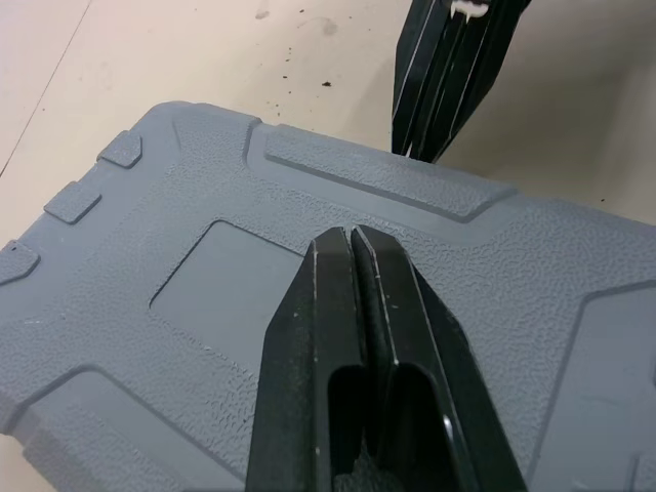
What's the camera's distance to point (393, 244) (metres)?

approx. 0.086 metres

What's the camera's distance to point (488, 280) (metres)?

approx. 0.092 metres

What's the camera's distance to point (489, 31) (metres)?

approx. 0.115 metres

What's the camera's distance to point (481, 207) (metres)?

approx. 0.100 metres

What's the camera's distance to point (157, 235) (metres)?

approx. 0.120 metres

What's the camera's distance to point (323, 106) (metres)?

approx. 0.187 metres

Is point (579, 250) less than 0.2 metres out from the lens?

yep

